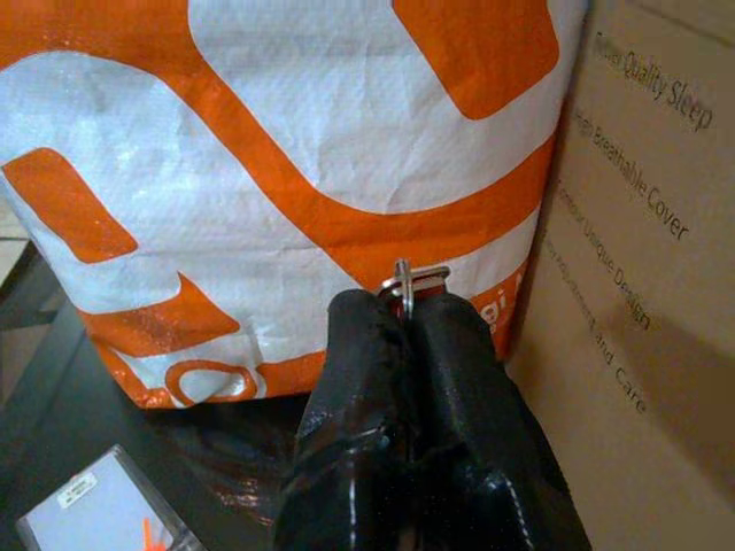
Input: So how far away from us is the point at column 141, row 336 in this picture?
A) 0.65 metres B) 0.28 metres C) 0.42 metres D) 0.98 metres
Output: B)
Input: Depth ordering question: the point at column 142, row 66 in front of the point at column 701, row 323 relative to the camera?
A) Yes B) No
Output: B)
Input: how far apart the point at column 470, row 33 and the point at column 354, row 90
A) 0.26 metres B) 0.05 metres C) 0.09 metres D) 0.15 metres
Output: B)
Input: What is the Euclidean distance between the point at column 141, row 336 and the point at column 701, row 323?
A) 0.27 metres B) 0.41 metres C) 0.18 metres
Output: A)
